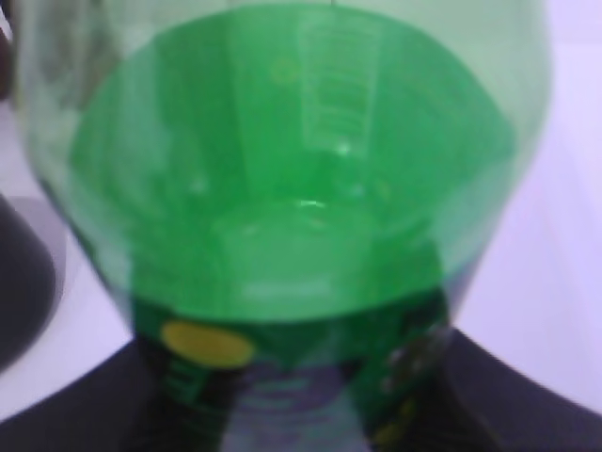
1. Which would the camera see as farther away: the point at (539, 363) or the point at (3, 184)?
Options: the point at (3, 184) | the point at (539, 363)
the point at (3, 184)
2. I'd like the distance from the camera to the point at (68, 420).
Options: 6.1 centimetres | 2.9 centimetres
6.1 centimetres
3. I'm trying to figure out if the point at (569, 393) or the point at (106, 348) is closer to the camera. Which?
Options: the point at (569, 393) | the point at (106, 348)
the point at (569, 393)
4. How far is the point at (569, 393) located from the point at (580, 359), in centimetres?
1.4 centimetres
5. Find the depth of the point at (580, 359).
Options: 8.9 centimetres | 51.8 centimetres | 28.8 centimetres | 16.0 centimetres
16.0 centimetres
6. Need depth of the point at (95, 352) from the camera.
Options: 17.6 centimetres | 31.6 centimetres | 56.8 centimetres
17.6 centimetres
